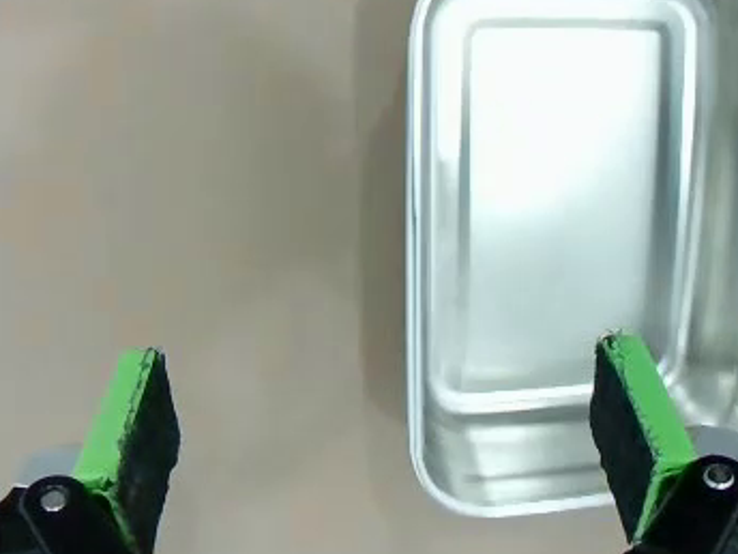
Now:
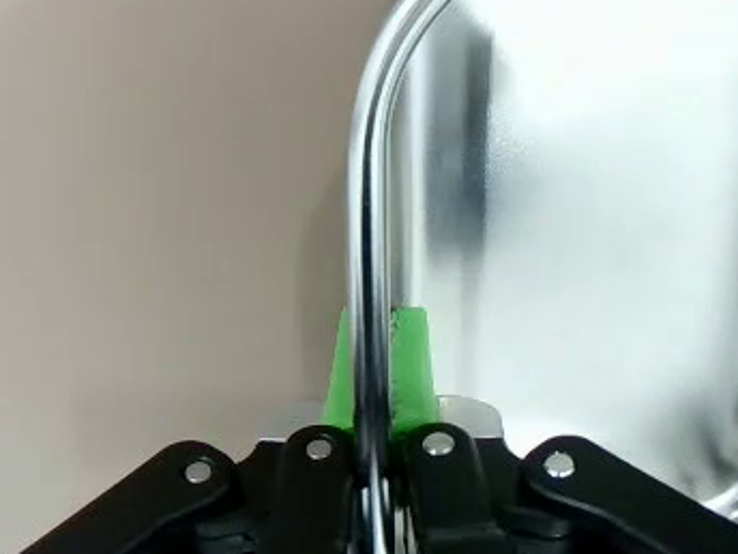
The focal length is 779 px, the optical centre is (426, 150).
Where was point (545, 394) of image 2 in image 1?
[520, 268]
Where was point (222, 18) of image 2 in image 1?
[334, 25]
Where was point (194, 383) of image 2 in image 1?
[294, 262]
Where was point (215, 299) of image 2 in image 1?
[315, 199]
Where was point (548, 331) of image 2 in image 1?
[519, 220]
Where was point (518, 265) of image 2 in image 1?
[498, 173]
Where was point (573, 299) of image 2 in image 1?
[533, 198]
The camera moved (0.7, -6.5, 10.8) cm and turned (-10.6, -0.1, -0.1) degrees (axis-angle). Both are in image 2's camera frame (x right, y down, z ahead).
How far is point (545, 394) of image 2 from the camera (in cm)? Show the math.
In image 1: (520, 268)
Lens distortion: too large to triangulate
Depth ≈ 17.0 cm
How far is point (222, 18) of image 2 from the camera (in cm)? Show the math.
In image 1: (334, 25)
Lens distortion: small
Corrected for the turn = (334, 25) rotated by (10.6, 0.1, 0.1) degrees = (331, -129)
Shift in y = -129 − 18 = -147 px
Pixels from centre = -129 − 150 = -279 px
Depth = (focal length × move down − pixels from centre × move ahead) / shift = (779 × (-6.5) − (-279) × 10.8) / (-147) = (-5063.5 − (-3013.2)) / (-147) = -2050.3 / (-147) = 13.9 cm
